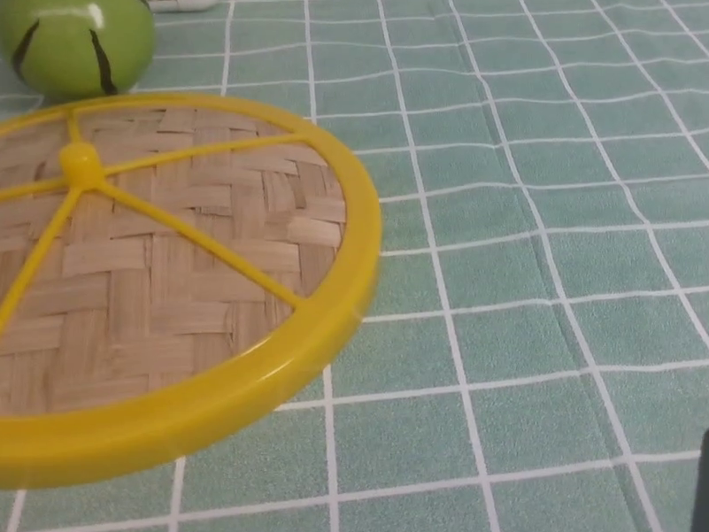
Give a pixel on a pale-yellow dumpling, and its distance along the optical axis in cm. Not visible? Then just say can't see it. can't see it
